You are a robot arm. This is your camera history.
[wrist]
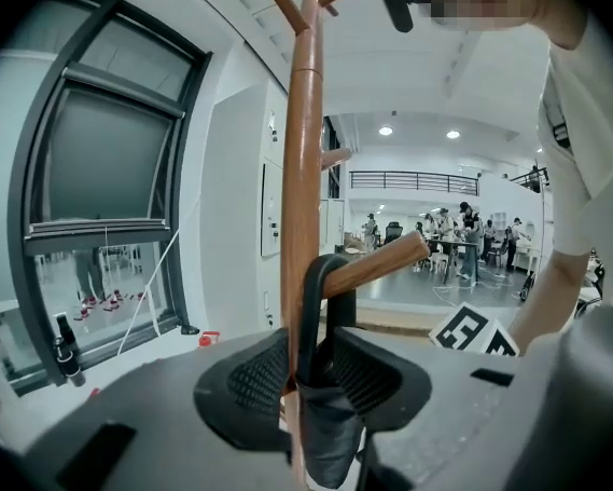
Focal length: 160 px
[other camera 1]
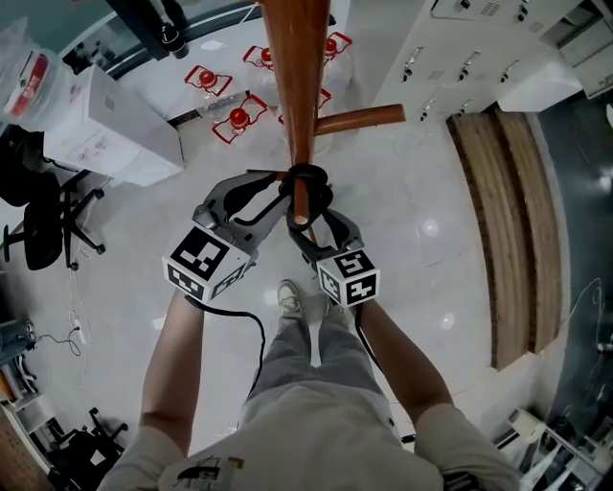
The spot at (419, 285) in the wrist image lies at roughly 7.5 ft from the camera.
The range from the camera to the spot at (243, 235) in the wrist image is 2.3 ft.
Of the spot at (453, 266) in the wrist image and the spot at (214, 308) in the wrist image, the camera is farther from the spot at (453, 266) in the wrist image.
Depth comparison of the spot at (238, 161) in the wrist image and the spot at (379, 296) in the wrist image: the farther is the spot at (379, 296) in the wrist image.
